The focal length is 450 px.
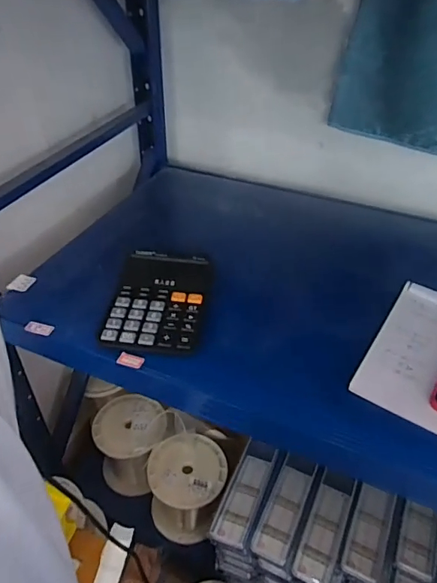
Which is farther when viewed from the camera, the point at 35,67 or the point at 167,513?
the point at 167,513

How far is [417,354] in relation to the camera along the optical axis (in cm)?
53.7

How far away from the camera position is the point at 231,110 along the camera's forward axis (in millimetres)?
902

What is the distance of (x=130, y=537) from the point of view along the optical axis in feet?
1.883

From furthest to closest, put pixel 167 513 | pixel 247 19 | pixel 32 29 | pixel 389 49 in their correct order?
pixel 167 513 > pixel 247 19 > pixel 389 49 > pixel 32 29

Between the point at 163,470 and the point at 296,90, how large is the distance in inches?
28.42

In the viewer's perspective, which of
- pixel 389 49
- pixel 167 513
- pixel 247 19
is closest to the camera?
pixel 389 49

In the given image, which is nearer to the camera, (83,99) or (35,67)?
(35,67)

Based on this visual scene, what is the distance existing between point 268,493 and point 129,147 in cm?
69.3

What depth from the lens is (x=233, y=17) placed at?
0.789 m

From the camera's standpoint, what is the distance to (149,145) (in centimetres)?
93.6

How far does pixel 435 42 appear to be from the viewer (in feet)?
2.110

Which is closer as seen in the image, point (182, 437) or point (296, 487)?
point (296, 487)

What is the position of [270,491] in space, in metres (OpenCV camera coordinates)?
(0.085, 0.327, 0.741)

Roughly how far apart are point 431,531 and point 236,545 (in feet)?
0.989

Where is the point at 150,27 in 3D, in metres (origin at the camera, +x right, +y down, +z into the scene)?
(-0.116, -0.452, 0.777)

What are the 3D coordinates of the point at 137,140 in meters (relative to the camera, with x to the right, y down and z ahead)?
(-0.164, -0.306, 0.922)

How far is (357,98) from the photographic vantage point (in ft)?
2.545

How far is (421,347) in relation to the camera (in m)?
0.545

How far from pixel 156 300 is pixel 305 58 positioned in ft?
1.704

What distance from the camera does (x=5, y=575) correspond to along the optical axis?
5.70 inches

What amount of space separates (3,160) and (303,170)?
55.6 cm

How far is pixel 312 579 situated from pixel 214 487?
0.685 ft
